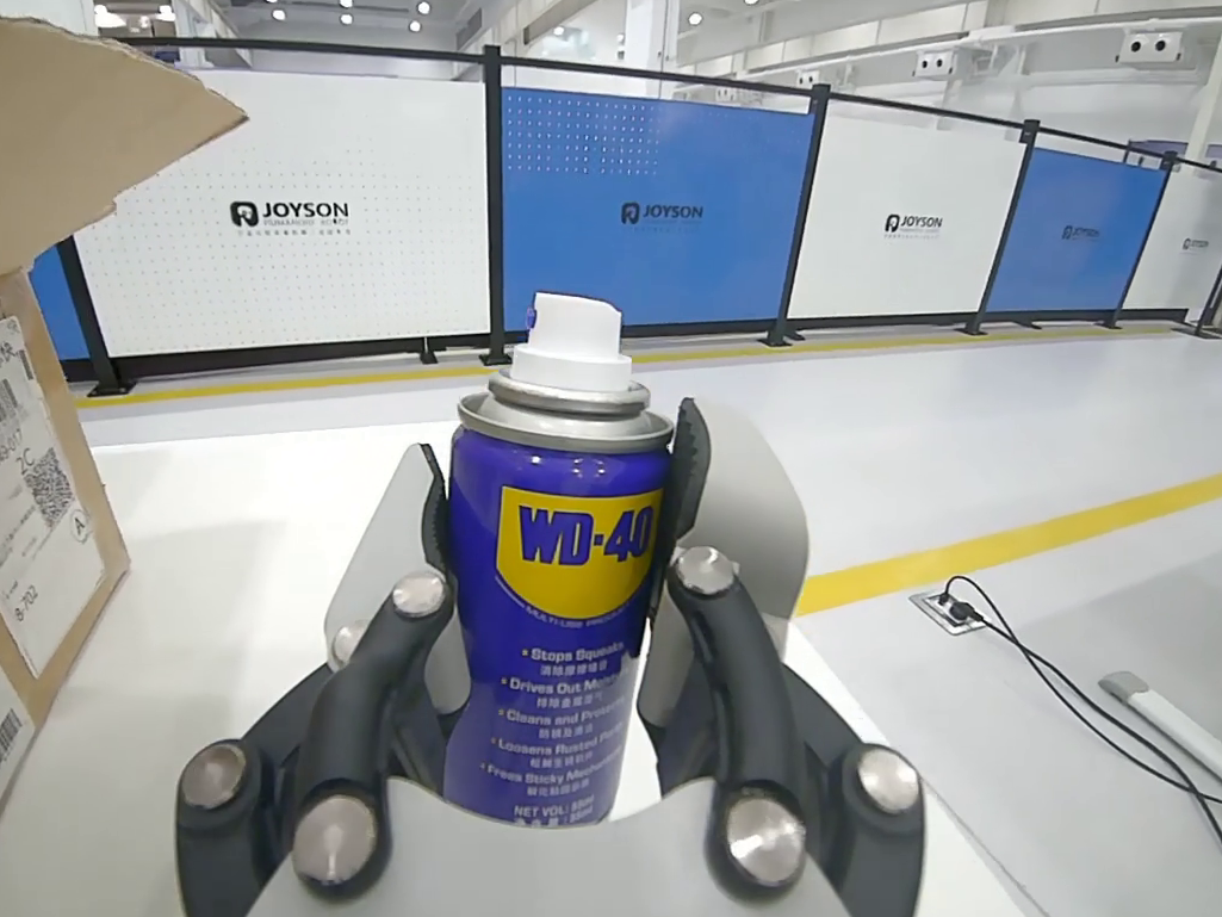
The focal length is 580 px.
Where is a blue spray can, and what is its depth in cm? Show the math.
Location: (559, 454)
Endpoints: (452, 546), (651, 575)
Apparent size = √((651 - 452)² + (575 - 546)²) = 201 px
Physical size ≈ 3.6 cm
Depth = focal length · physical size / apparent size = 580 · 3.6 / 201 = 10.4 cm
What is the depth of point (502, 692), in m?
0.102
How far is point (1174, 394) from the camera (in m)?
2.302
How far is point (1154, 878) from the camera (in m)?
0.700
